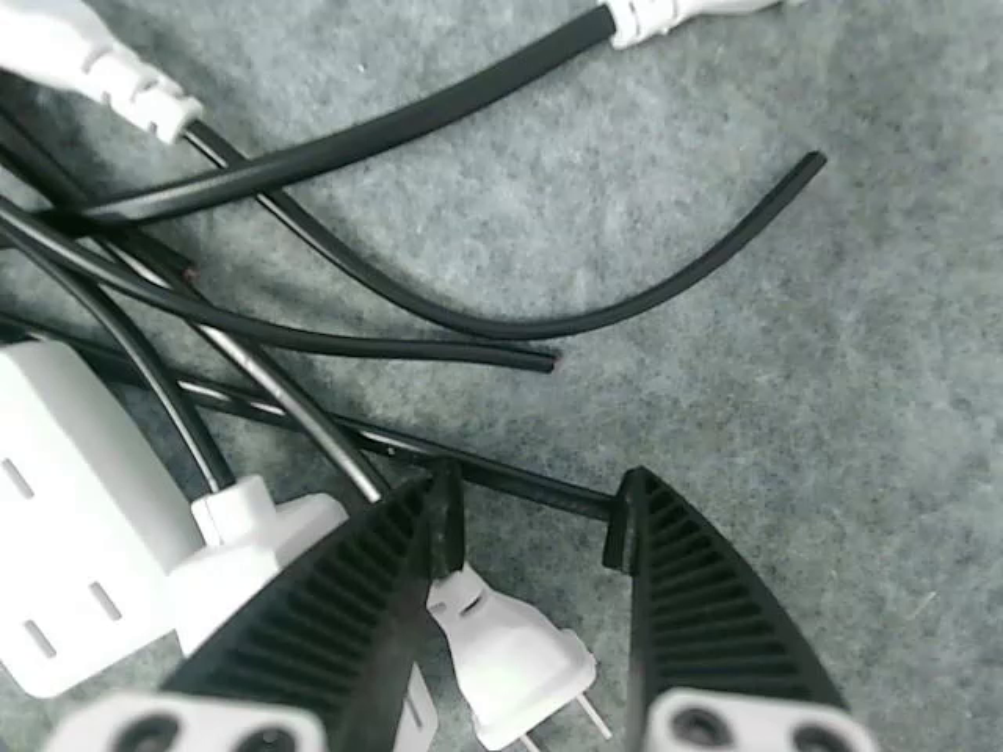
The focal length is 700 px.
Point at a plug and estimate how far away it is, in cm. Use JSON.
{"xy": [521, 666], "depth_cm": 11.9}
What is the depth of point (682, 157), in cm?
13.1
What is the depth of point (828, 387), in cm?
13.8
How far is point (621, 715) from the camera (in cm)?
14.0
